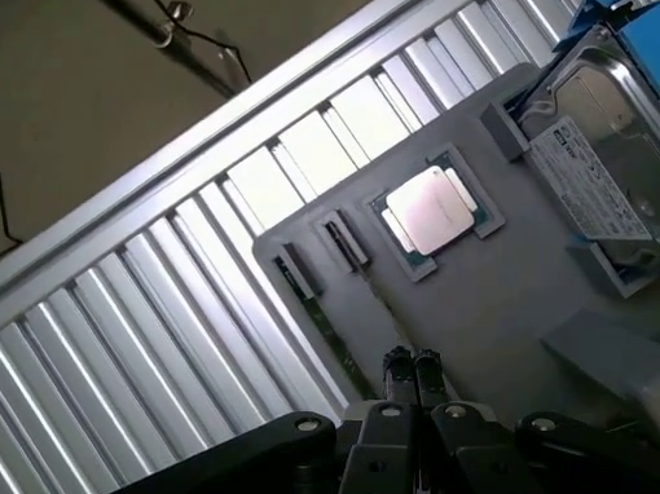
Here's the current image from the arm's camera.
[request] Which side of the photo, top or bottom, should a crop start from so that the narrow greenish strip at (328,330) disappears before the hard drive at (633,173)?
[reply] Bottom
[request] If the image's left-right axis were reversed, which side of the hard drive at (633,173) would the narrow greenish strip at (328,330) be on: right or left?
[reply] Right
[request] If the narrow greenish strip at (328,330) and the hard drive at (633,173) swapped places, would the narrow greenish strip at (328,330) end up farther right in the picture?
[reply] Yes
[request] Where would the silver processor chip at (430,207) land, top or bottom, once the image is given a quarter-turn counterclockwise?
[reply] Top
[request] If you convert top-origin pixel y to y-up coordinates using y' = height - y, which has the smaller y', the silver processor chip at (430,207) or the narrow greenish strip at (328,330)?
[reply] The narrow greenish strip
